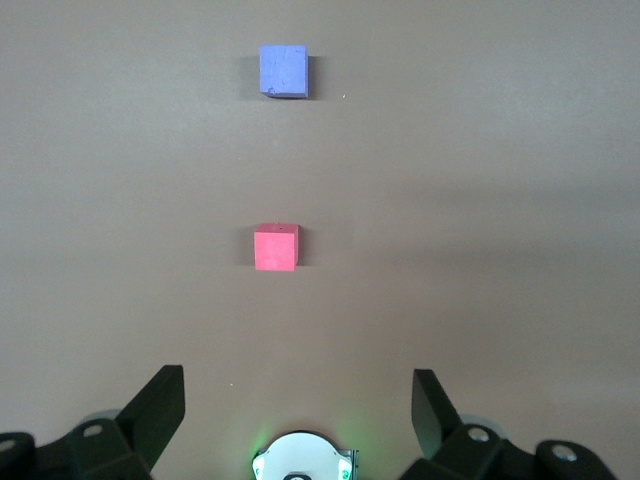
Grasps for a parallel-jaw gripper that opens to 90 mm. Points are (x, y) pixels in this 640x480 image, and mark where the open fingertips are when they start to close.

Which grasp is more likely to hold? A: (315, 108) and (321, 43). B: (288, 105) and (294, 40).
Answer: B

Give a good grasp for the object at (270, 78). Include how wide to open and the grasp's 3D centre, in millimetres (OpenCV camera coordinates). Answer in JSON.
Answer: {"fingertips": [[256, 72], [316, 74]], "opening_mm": 84, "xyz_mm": [-51, -239, 539]}

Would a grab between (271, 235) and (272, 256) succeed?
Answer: No

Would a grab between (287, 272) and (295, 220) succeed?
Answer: Yes

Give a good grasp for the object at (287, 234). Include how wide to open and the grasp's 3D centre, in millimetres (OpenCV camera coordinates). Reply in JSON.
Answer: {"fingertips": [[252, 245], [304, 246]], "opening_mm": 81, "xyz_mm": [-70, 3, 605]}

